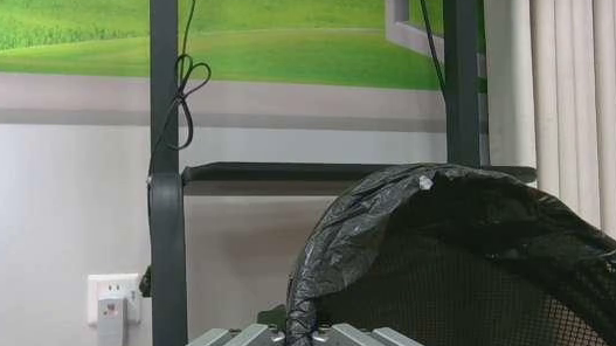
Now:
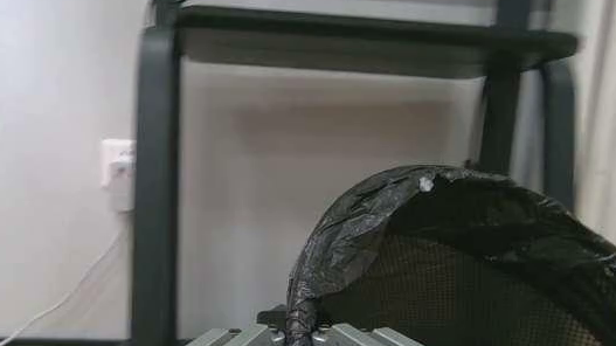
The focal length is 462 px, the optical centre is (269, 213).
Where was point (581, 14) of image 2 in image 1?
[518, 140]
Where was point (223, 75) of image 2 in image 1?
[210, 204]
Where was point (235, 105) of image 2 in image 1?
[223, 232]
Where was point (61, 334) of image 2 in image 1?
out of view
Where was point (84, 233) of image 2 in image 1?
out of view
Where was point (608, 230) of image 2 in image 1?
hidden
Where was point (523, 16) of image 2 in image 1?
[473, 143]
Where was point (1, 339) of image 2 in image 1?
out of view
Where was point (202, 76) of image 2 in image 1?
[190, 207]
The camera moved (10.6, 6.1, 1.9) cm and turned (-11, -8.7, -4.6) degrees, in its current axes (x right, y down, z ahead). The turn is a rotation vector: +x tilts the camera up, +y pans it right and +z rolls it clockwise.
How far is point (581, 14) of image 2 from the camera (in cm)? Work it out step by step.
Match in image 1: (518, 140)
Lens distortion: small
Corrected for the turn = (518, 140) rotated by (11, 8.7, 4.6) degrees = (644, 59)
Disparity in x = 644 - 581 = 63 px
Pixels from centre = 644 - 269 = 375 px
Depth = (focal length * move right - pixels from centre * move ahead) / disparity = (462 * 10.6 - 375 * 1.9) / 63 = (4897.2 - 712.5) / 63 = 4184.7 / 63 = 66.4 cm
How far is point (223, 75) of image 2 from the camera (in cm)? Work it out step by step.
Match in image 1: (210, 204)
Lens distortion: small
Corrected for the turn = (210, 204) rotated by (11, 8.7, 4.6) degrees = (285, 112)
Disparity in x = 285 - 223 = 62 px
Pixels from centre = 285 - 269 = 16 px
Depth = (focal length * move right - pixels from centre * move ahead) / disparity = (462 * 10.6 - 16 * 1.9) / 62 = (4897.2 - 30.4) / 62 = 4866.8 / 62 = 78.5 cm
